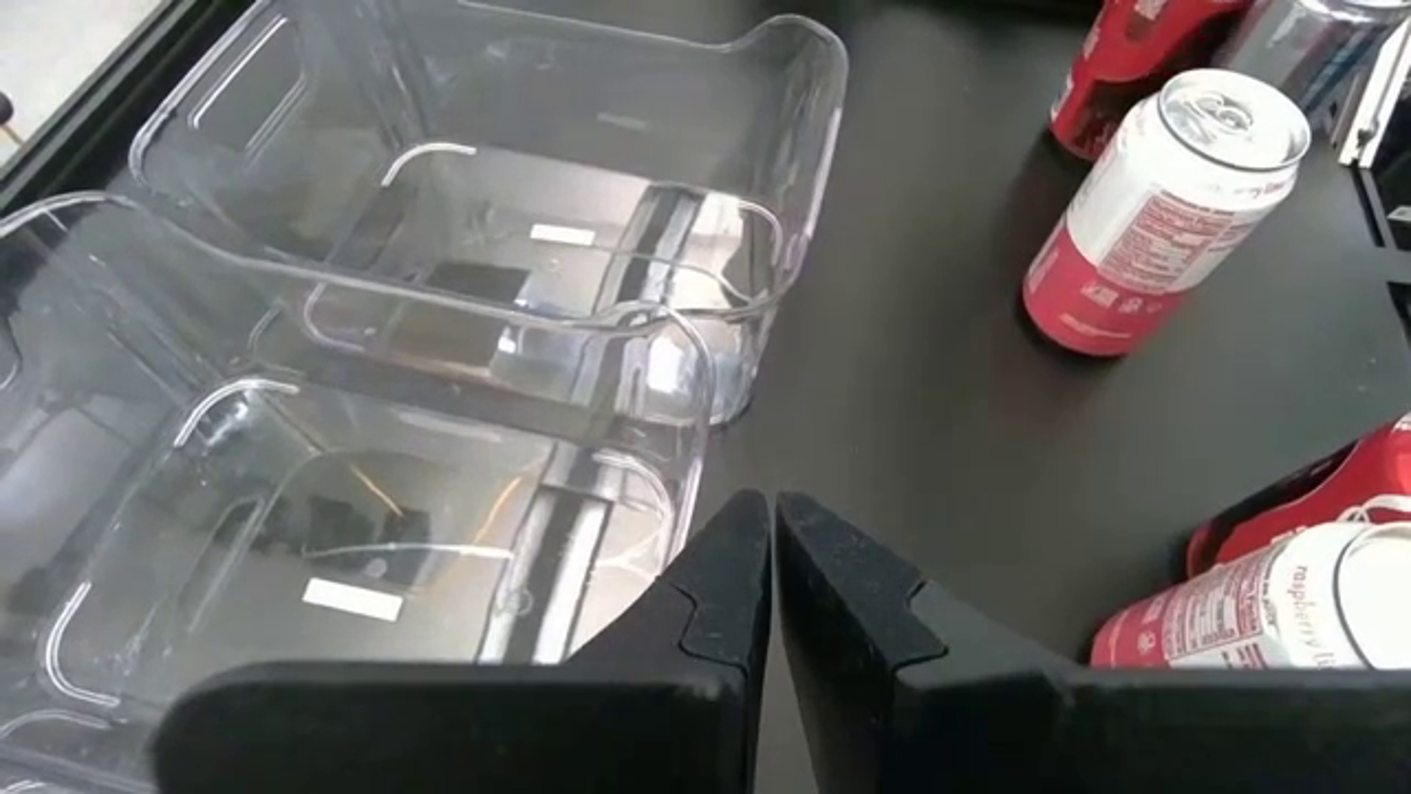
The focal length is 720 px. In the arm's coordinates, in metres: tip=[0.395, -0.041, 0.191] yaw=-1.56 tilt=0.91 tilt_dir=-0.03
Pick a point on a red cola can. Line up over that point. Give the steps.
Red cola can: at (1154, 36)
Where the gripper would land: (714, 720)
Error right in the picture: about 0.221 m
Error up in the picture: about 0.309 m
Picture right, in the arm's axes = (cos(yaw), sin(yaw)) = (cos(-1.56), sin(-1.56)) = (0.011, -1.000)
Picture up, in the arm's axes = (-sin(yaw), cos(yaw)) = (1.000, 0.011)
Move = error right * picture right + error up * picture up = 0.221 * (0.011, -1.000) + 0.309 * (1.000, 0.011) = (0.311, -0.218) m
Target = tip + move = (0.395, -0.041) + (0.311, -0.218) = (0.706, -0.259) m
Distance to move = sqrt(0.311^2 + (-0.218)^2) = 0.380 m
Lined up already (within 0.02 m)? 0.380 >= 0.02, so no
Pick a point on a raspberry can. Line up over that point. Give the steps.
Raspberry can: at (1193, 175)
Where the gripper would land: (714, 720)
Error right in the picture: about 0.173 m
Error up in the picture: about 0.169 m
Picture right, in the arm's axes = (cos(yaw), sin(yaw)) = (cos(-1.56), sin(-1.56)) = (0.011, -1.000)
Picture up, in the arm's axes = (-sin(yaw), cos(yaw)) = (1.000, 0.011)
Move = error right * picture right + error up * picture up = 0.173 * (0.011, -1.000) + 0.169 * (1.000, 0.011) = (0.171, -0.171) m
Target = tip + move = (0.395, -0.041) + (0.171, -0.171) = (0.566, -0.212) m
Distance to move = sqrt(0.171^2 + (-0.171)^2) = 0.242 m
Lined up already (within 0.02 m)? 0.242 >= 0.02, so no
